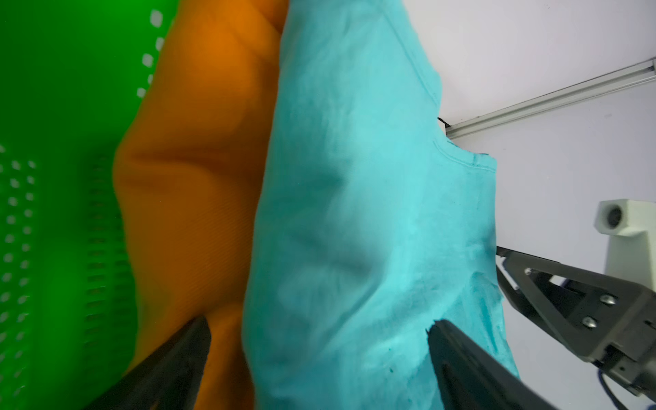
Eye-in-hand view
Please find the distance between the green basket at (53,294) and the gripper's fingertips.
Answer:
0.148m
